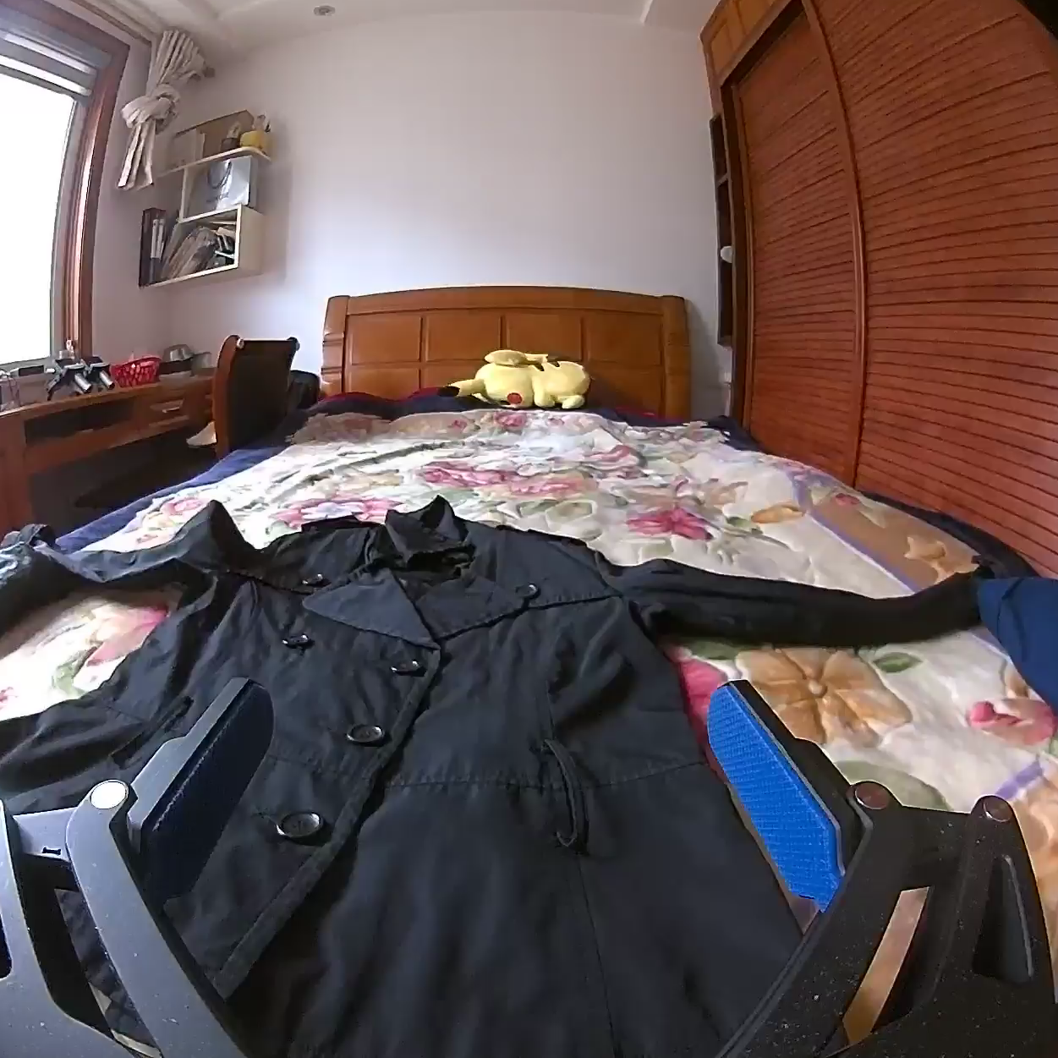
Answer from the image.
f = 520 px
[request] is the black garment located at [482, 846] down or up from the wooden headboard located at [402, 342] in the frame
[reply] down
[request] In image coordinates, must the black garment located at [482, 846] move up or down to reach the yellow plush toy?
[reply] up
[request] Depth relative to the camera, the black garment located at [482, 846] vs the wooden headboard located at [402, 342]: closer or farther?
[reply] closer
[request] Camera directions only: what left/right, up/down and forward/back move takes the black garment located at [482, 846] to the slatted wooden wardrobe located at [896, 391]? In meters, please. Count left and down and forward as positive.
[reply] -0.779, -0.413, +0.537
